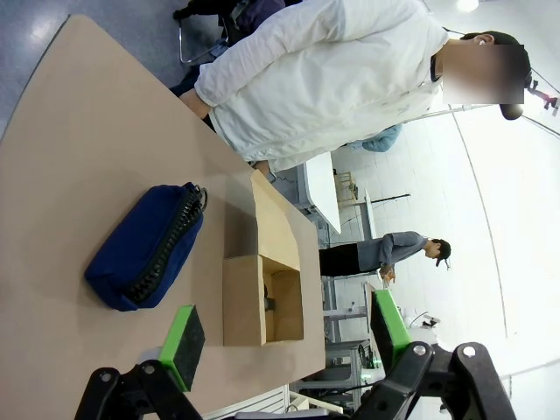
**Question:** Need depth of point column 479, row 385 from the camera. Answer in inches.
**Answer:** Around 3 inches.

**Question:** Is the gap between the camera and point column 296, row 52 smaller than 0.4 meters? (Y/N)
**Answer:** N.

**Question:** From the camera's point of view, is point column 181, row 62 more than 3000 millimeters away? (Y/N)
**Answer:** N.

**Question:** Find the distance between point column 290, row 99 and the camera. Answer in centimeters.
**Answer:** Around 74 centimeters.

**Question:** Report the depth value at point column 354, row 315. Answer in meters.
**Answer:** Around 2.73 meters.

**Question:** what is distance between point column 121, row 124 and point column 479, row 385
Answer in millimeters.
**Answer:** Around 514 millimeters.

